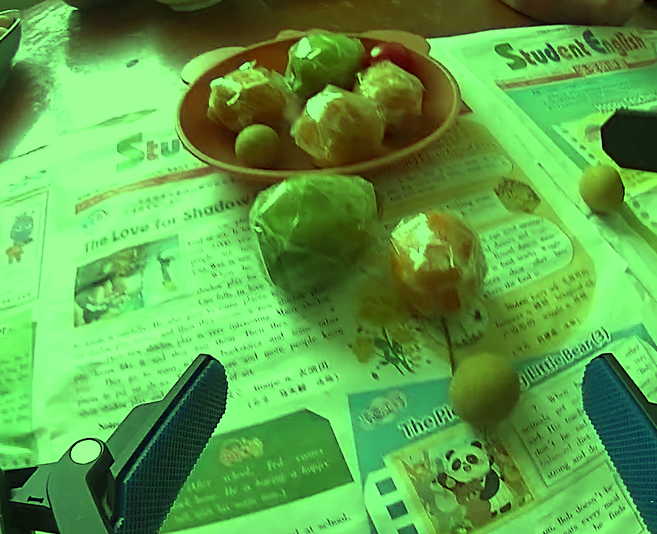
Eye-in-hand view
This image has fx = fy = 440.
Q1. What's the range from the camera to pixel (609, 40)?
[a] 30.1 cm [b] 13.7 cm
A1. a

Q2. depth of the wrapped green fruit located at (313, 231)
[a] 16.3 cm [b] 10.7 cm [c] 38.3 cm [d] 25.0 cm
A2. a

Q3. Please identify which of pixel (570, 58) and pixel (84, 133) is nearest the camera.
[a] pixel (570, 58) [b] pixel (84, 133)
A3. b

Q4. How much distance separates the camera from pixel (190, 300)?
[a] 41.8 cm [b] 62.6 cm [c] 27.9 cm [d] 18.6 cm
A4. d

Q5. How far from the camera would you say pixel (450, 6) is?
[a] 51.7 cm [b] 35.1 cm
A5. b

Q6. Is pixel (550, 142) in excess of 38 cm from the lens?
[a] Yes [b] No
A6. b

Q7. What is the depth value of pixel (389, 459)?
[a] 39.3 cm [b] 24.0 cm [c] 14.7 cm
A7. c

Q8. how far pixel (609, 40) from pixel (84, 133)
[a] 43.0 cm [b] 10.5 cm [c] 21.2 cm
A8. a

